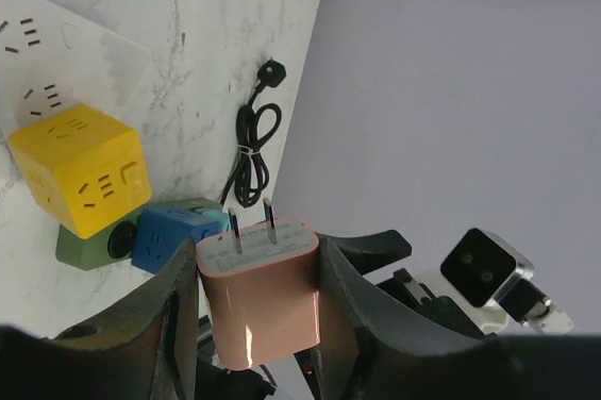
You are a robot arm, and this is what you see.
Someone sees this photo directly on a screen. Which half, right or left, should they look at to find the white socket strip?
left
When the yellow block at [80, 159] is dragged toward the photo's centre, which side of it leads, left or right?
right
